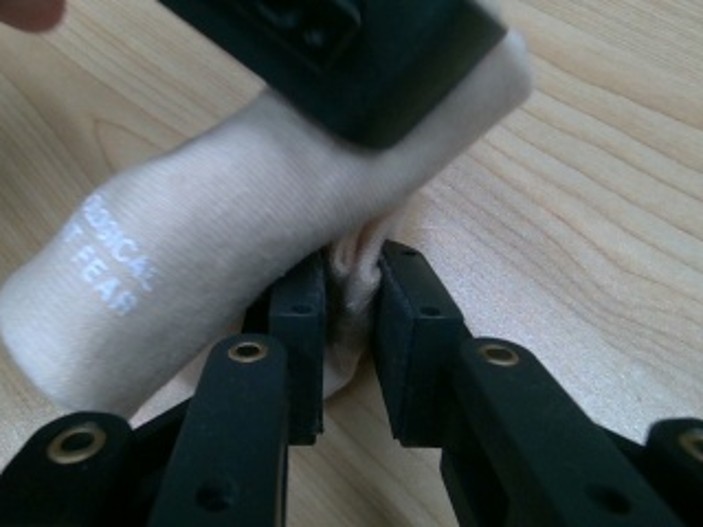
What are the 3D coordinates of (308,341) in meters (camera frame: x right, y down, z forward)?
(-0.007, 0.012, 0.071)

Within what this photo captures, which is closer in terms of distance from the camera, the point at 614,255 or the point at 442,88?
the point at 442,88

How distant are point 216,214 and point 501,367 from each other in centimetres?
4.6

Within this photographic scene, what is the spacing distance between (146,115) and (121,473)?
123 millimetres

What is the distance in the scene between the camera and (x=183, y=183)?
68 millimetres

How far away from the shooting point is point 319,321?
0.236ft

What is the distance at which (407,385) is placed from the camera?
0.075m

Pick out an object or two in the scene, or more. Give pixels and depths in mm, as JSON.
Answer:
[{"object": "sock", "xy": [172, 273], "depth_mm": 71}]

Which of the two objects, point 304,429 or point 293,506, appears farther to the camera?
point 293,506

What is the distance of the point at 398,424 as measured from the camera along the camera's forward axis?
7.8 cm

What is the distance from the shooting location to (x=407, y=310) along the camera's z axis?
0.076 m

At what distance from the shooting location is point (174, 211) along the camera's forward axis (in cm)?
6.7

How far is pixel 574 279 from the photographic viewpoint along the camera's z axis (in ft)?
0.394

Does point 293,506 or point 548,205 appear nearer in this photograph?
point 293,506

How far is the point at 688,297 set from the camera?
118 millimetres

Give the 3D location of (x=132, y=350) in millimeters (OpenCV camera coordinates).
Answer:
(-35, 14, 72)

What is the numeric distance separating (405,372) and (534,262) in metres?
0.062
